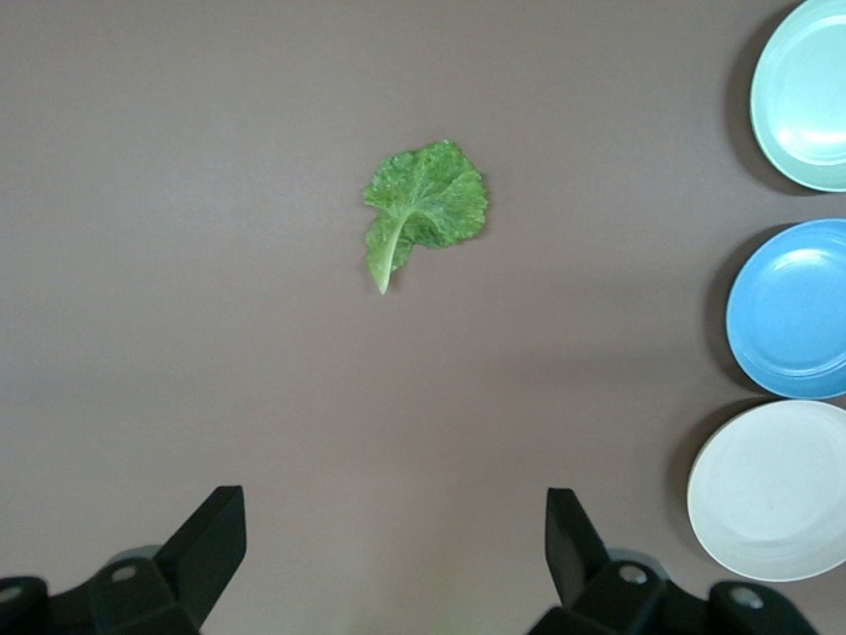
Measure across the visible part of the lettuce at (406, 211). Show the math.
Real size ≈ 14.0 cm
Opposite edges: (365, 238), (474, 168)
Size in the image = √((474 − 365)² + (238 − 168)²) = 130 px
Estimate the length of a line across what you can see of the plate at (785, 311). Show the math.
Real size ≈ 18.4 cm
Opposite edges: (785, 230), (785, 396)
Size in the image = 396 − 230 = 166 px
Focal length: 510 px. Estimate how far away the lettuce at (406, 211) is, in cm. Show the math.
Depth = focal length × real size ÷ size in the image = 510 × 14.0 ÷ 130 = 54.9 cm
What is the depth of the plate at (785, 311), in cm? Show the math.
Depth = focal length × real size ÷ size in the image = 510 × 18.4 ÷ 166 = 56.5 cm
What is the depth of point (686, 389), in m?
0.592
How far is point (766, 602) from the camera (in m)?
0.092
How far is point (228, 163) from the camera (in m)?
0.561
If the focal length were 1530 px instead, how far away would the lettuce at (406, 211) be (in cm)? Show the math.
Depth = focal length × real size ÷ size in the image = 1530 × 14.0 ÷ 130 = 164.8 cm
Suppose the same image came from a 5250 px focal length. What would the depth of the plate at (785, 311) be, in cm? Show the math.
Depth = focal length × real size ÷ size in the image = 5250 × 18.4 ÷ 166 = 581.9 cm
